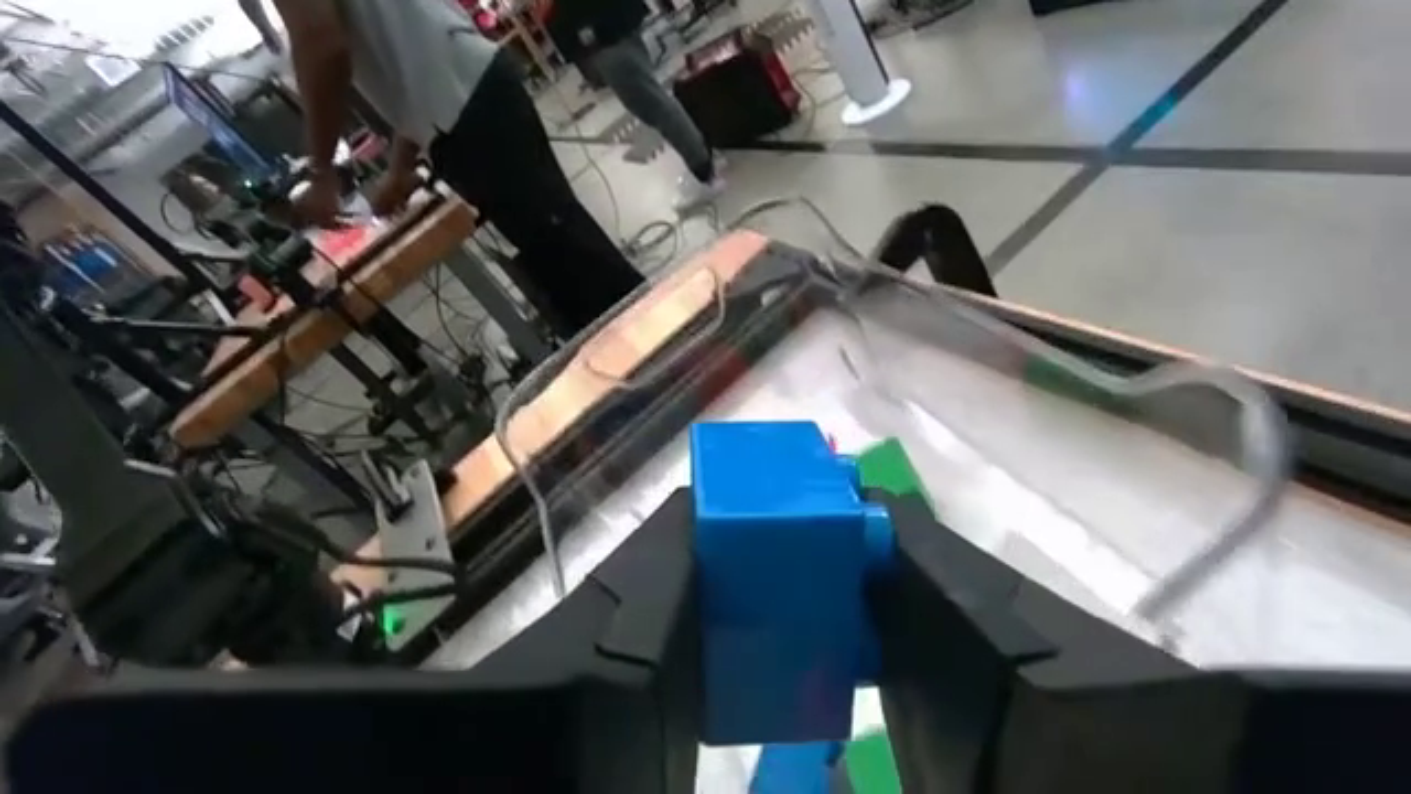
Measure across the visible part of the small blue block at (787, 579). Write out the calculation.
True span ≈ 4.3 cm
Edges: (782, 425), (794, 743)
Span in the image = √((794 − 782)² + (743 − 425)²) = 318 px
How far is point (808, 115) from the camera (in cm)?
373.4
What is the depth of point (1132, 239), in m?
1.712
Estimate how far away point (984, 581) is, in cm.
7.1
